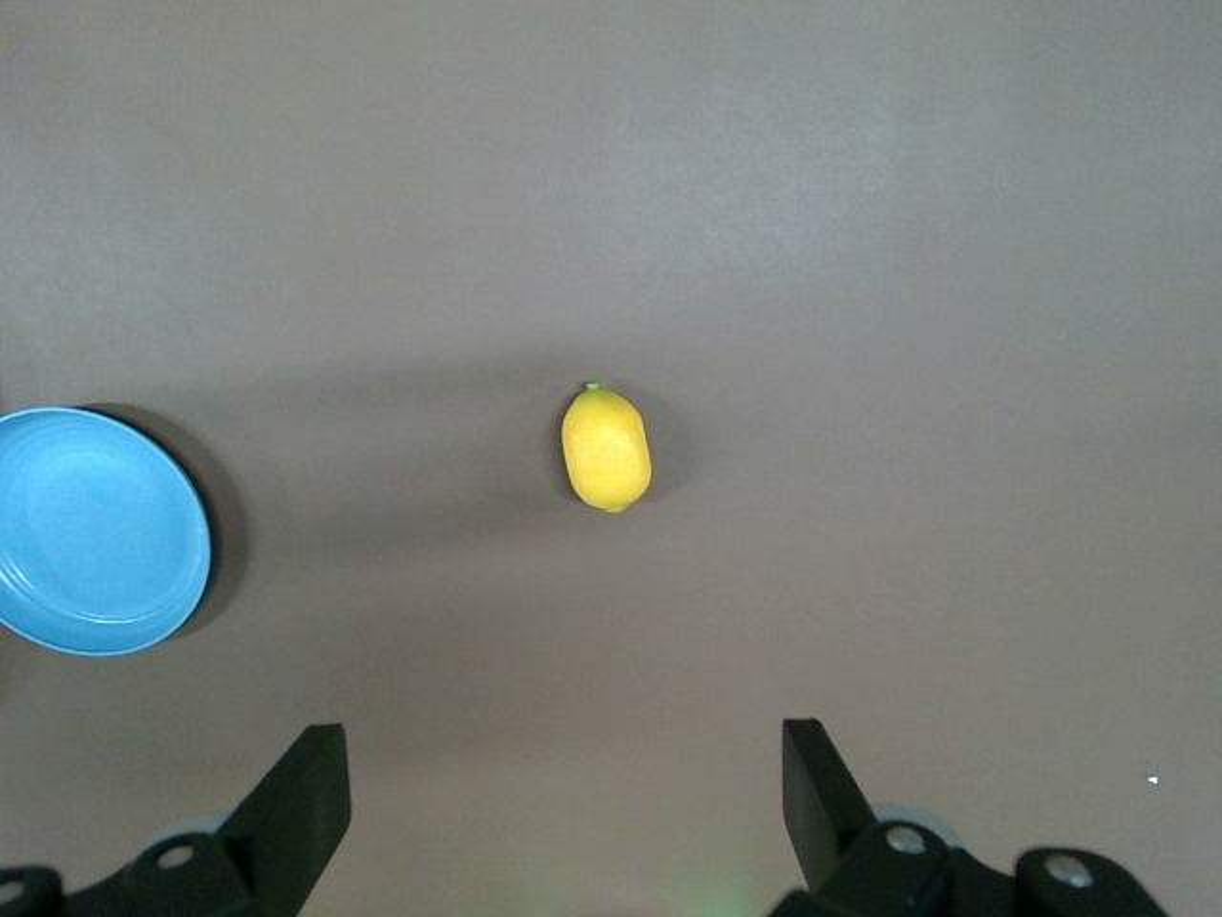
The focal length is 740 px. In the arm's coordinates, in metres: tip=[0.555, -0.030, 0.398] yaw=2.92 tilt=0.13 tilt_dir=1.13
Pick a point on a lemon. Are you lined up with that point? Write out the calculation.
Lemon: at (608, 467)
Where the gripper would land: (607, 428)
Gap right in the image ~ 0.000 m
Gap up in the image ~ -0.026 m
Image right, in the arm's axes = (cos(yaw), sin(yaw)) = (cos(2.92), sin(2.92)) = (-0.976, 0.220)
Image up, in the arm's axes = (-sin(yaw), cos(yaw)) = (-0.220, -0.976)
Move = gap right * image right + gap up * image up = 0.000 * (-0.976, 0.220) + (-0.026) * (-0.220, -0.976) = (0.006, 0.025) m
Target = tip + move = (0.555, -0.030) + (0.006, 0.025) = (0.561, -0.005) m
Length of the move = sqrt(0.006**2 + 0.025**2) = 0.026 m
Lined up (within 0.02 m)? 0.026 >= 0.02, so no
